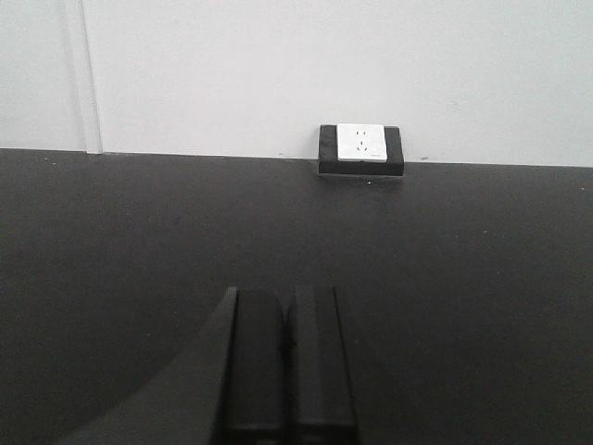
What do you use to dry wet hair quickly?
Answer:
A hair dryer
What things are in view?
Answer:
There is a black surface, a white wall, a white socket in a black box, and dark gripper fingers at the bottom.
How far away from the viewer does the point at (217,168) sit? A rough figure will do.
Answer:
Roughly 81 cm.
Which lies at the greater depth: the socket box at (361,149) or the point at (464,260)?
Answer:
The socket box.
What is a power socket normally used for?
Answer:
It is used to plug in electrical devices so they get power.
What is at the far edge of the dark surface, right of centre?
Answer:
It is a white power socket set in a black box.
